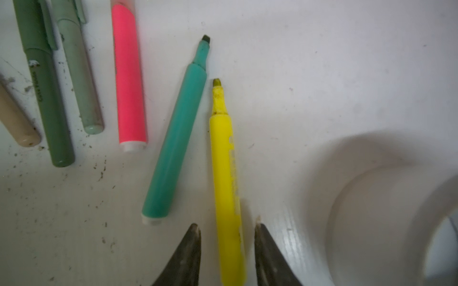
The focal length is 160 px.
In the image, the dark green pen at (42, 42) is, relative to the yellow marker at (231, 248), on the left.
The grey-green pen at (69, 14) sits, compared with the yellow marker at (231, 248), to the left in the photo.
The side of the image the pink marker at (129, 90) must move toward to reach the dark green pen at (42, 42) is the left.
The yellow marker at (231, 248) is the target; the vertical direction the grey-green pen at (69, 14) needs to travel in the image is down.
In image terms, the vertical direction the dark green pen at (42, 42) must move to reach the yellow marker at (231, 248) is down.
Gripper direction (vertical, image) to get away from the pink marker at (129, 90): down.
